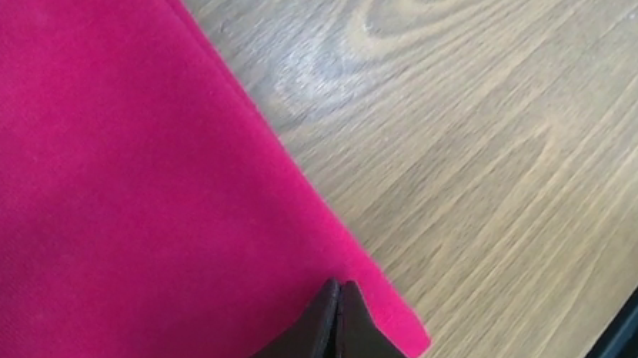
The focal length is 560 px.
Could you tell me how far to the left or right the pink cloth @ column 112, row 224 is from the fingers?
[1] 4.7 cm to the left
[2] 4.7 cm to the right
-> 1
What distance is the pink cloth from the camera at?
[1] 52.1 cm
[2] 24.8 cm
[3] 11.8 cm
-> 3
